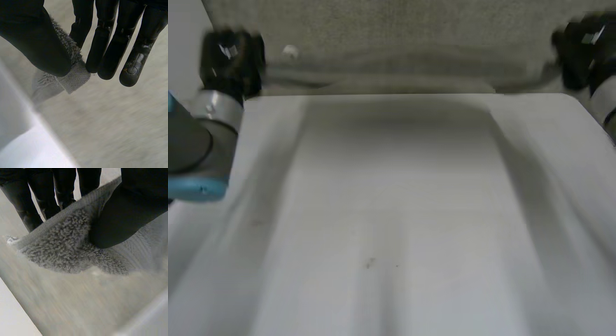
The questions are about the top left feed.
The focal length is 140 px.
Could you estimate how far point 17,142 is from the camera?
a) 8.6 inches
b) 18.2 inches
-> b
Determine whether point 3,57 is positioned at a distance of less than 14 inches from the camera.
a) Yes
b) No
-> b
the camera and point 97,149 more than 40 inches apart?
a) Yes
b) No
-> b
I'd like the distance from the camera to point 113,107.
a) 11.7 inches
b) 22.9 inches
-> b
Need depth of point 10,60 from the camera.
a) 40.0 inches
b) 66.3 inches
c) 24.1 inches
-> c
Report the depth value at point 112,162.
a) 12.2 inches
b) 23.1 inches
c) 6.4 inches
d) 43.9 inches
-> b
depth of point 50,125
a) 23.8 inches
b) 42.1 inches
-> a
